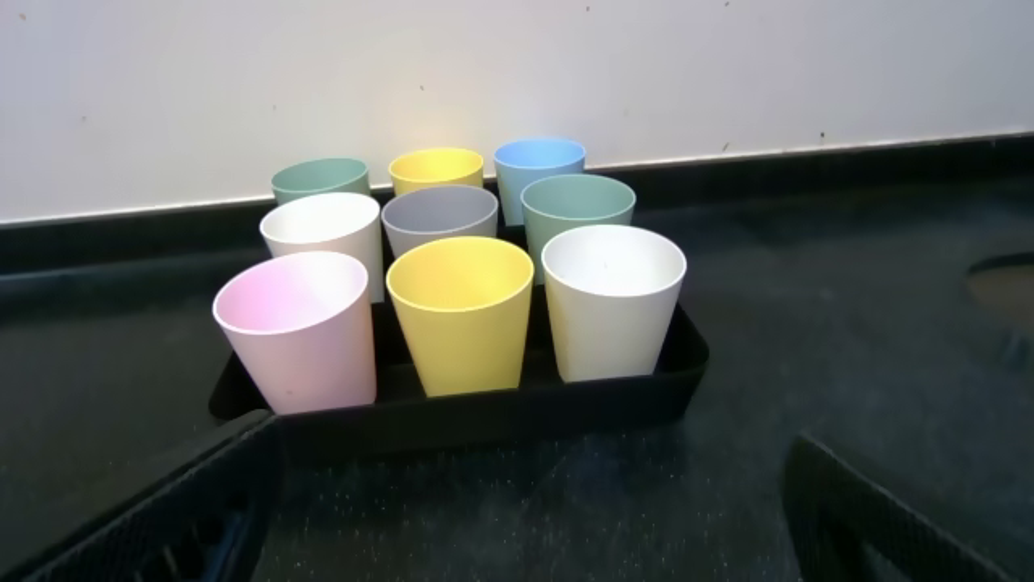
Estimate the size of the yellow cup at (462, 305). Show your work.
True span ≈ 8.5 cm
Edges: (455, 238), (472, 391)
Span in the image = sqrt((472 - 455)^2 + (391 - 238)^2) = 154 px
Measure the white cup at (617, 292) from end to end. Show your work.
True span ≈ 8.5 cm
Edges: (611, 225), (625, 375)
Span in the image = sqrt((625 - 611)^2 + (375 - 225)^2) = 151 px
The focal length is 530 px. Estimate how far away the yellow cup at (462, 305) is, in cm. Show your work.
Distance from the camera = focal length * true span / span in the image = 530 * 8.5 / 154 = 29.3 cm
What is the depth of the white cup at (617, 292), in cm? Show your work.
Distance from the camera = focal length * true span / span in the image = 530 * 8.5 / 151 = 29.8 cm
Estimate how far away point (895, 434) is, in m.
0.28
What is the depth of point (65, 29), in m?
0.39
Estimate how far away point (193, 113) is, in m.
0.43
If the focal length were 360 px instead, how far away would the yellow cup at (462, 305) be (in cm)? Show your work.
Distance from the camera = focal length * true span / span in the image = 360 * 8.5 / 154 = 19.9 cm
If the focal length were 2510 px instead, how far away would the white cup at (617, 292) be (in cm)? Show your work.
Distance from the camera = focal length * true span / span in the image = 2510 * 8.5 / 151 = 141.3 cm
